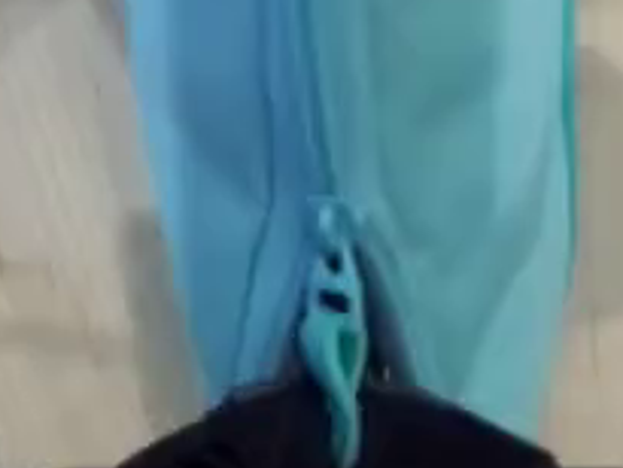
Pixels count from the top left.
[request] Depth estimate for the point at (484,1), please. Answer in a sentence.
[reply] The estimated depth of the point at (484,1) from the camera is 24.3 cm.
[request] In this picture, how far from the camera is the point at (135,71)? Answer in a sentence.
[reply] The point at (135,71) has a depth from the camera of 25.9 cm.
[request] Looking at this photo, is the point at (47,378) farther from the camera than the point at (530,101)?
[reply] Yes
